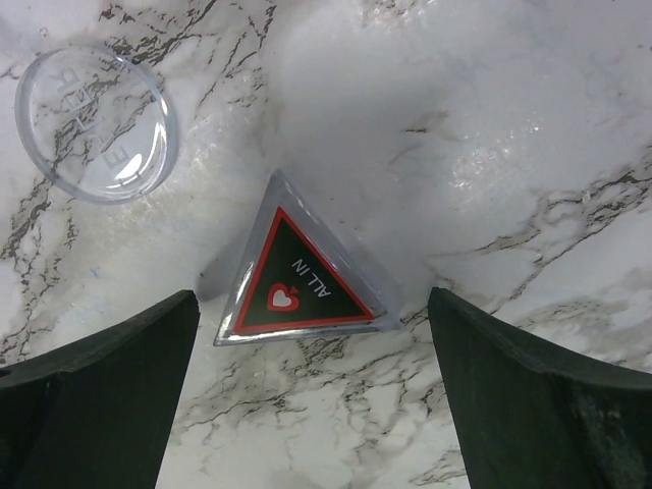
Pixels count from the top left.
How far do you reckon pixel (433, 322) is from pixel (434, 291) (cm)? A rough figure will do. Around 1 centimetre
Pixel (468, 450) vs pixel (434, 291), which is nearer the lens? Pixel (468, 450)
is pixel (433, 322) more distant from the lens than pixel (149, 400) Yes
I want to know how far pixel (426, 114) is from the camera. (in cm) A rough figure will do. Around 13 centimetres
